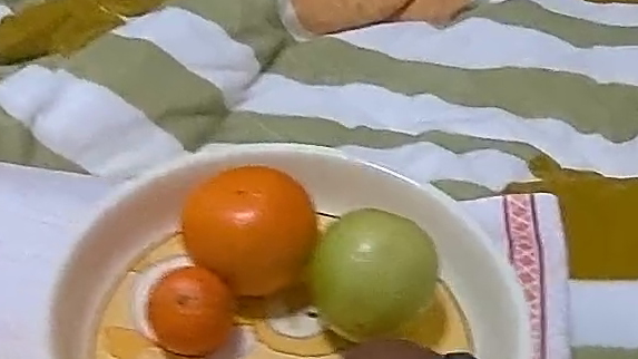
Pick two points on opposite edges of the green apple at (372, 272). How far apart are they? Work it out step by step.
Physical span ≈ 5.3 cm
Endpoints: (310, 285), (437, 259)
Span in pixels = √((437 - 310)² + (285 - 259)²) = 130 px
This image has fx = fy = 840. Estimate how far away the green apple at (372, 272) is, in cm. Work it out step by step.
Depth = focal length · physical span / span in pixels = 840 · 5.3 / 130 = 34.2 cm
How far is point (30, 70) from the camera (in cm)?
75.5
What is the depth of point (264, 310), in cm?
36.6
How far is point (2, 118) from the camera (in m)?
0.708
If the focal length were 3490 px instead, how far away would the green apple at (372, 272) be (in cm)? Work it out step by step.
Depth = focal length · physical span / span in pixels = 3490 · 5.3 / 130 = 142.3 cm
